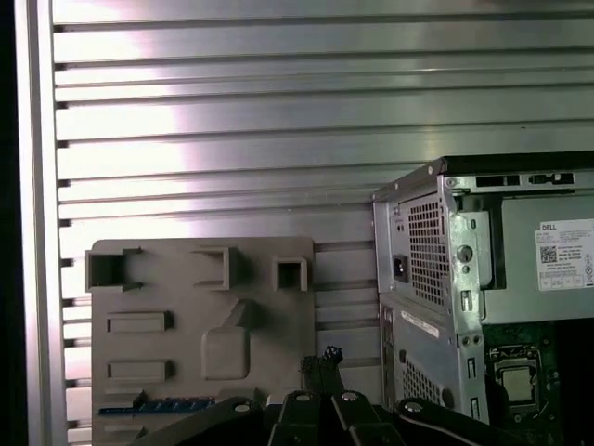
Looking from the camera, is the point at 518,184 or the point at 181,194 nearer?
the point at 518,184

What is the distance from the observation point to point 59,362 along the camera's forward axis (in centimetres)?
35.8

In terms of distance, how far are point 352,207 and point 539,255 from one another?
18.2cm

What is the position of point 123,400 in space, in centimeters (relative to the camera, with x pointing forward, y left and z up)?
(33.5, 15.8, -15.8)

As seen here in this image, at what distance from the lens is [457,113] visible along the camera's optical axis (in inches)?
15.18

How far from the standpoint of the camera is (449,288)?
8.26 inches

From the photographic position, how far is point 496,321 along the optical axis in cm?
22.2

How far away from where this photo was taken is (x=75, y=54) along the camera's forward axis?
371mm

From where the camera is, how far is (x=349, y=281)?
0.376 metres

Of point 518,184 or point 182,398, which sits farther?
point 182,398

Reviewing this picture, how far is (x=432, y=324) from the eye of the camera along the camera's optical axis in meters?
0.240

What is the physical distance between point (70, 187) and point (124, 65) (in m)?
0.136

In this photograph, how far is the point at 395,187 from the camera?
0.295 metres

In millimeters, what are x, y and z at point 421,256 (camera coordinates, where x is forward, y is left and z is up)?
(287, -98, -22)

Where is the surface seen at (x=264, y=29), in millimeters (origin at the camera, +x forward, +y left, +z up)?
(379, 33, 206)

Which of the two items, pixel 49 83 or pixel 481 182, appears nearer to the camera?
pixel 481 182

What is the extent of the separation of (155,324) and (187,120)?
0.204 metres

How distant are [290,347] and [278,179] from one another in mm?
167

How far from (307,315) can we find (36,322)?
0.267 m

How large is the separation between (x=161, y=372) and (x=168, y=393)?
0.027m

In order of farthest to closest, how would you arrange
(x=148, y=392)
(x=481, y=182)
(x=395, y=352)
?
(x=148, y=392)
(x=395, y=352)
(x=481, y=182)

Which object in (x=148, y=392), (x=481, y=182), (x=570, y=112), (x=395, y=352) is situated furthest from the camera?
(x=570, y=112)

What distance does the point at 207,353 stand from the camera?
8.80 inches
